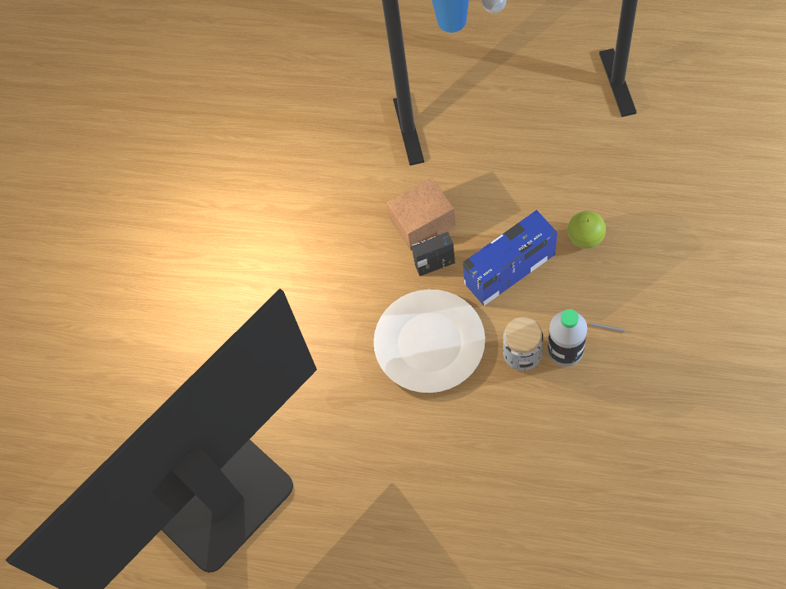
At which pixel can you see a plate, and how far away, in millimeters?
[429, 340], 2109 millimeters

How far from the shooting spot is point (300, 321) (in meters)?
2.154

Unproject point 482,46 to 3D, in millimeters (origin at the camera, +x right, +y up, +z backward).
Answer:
(187, 519, -2377)

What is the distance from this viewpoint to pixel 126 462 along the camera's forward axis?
5.338 ft

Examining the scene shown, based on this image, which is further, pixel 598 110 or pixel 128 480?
pixel 598 110

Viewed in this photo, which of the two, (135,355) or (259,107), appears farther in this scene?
(259,107)

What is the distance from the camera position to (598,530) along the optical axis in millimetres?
1941

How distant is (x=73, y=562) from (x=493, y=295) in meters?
0.882

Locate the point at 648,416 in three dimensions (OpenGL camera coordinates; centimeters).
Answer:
(45.2, -21.7, -201.6)

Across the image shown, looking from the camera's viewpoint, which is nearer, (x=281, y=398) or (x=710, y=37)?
(x=281, y=398)

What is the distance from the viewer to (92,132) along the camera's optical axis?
2.376m

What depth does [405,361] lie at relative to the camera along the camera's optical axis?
82.52 inches

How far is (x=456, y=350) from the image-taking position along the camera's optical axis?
6.878 ft

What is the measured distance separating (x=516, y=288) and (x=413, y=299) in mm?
195

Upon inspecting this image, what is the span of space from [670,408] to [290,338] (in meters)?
0.702

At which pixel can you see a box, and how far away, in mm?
(510, 258), 2063 mm

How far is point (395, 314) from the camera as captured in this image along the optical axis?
2129 mm

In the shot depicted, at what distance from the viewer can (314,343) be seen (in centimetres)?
213.2

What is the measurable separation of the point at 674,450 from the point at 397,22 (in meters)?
0.887
